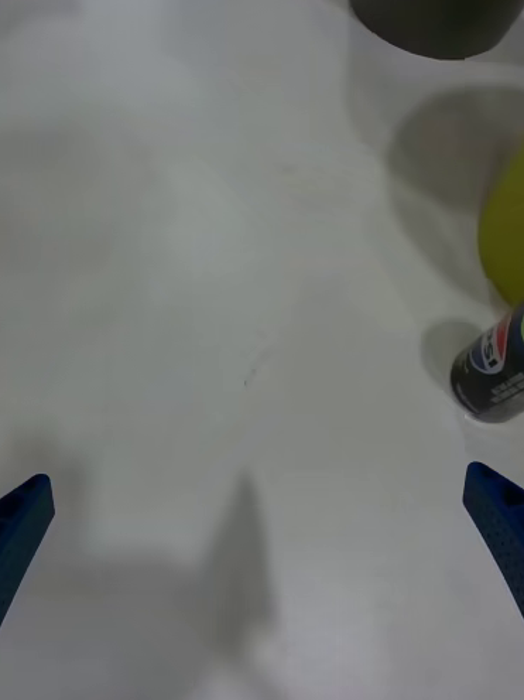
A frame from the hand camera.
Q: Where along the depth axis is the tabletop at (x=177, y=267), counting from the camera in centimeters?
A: Estimated at 36.3 cm.
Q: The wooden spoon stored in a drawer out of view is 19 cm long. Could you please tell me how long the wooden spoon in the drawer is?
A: The wooden spoon in the drawer is 19 cm long.
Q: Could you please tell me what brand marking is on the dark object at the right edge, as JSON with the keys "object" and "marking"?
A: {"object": "can", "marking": "Pepsi logo"}
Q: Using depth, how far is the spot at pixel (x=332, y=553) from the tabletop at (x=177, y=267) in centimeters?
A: Close to 19.8 cm.
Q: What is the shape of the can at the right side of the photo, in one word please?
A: Cylindrical
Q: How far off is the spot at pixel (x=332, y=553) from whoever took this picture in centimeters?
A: Estimated at 31.0 cm.
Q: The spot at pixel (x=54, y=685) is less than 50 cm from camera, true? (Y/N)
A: Y
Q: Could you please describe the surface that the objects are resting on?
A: The objects are resting on a plain, pale grey or white surface.
